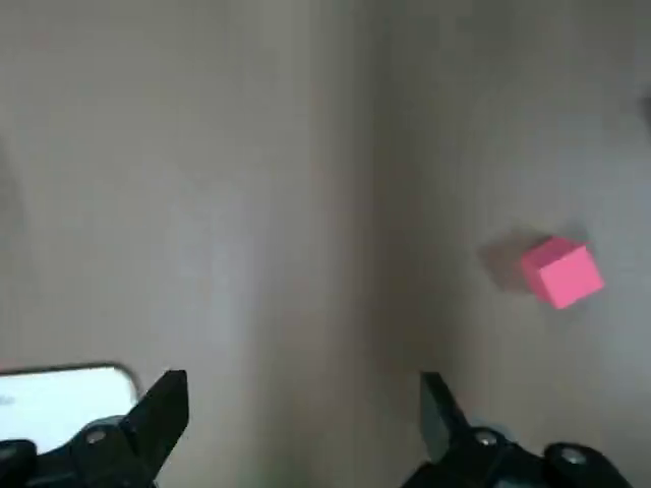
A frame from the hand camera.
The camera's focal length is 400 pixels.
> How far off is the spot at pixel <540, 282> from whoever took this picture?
In camera coordinates, the spot at pixel <540, 282> has a depth of 481 mm.
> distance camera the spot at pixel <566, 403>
The spot at pixel <566, 403> lies at roughly 572 mm from the camera.
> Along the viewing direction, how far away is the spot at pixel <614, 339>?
The estimated depth of the spot at pixel <614, 339> from the camera is 551 mm.
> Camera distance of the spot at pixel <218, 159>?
The distance between the lens and the spot at pixel <218, 159> is 505 mm.
